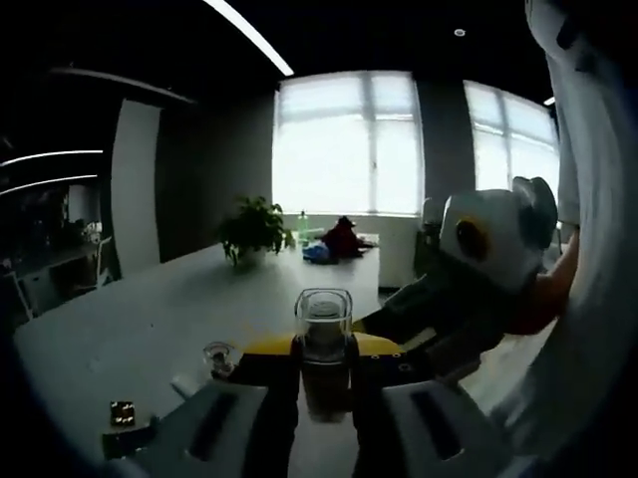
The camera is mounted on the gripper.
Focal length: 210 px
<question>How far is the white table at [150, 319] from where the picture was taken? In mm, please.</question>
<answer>The white table at [150, 319] sits about 461 mm away.</answer>
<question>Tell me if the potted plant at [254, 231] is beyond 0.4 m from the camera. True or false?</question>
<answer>true</answer>
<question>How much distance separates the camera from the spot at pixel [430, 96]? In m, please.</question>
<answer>Around 1.826 m.</answer>
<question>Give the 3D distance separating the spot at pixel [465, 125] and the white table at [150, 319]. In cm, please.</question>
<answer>Straight line: 302.2 cm.</answer>
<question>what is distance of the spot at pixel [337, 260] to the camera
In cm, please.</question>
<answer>Estimated at 112.3 cm.</answer>
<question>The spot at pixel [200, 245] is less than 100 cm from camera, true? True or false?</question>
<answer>false</answer>
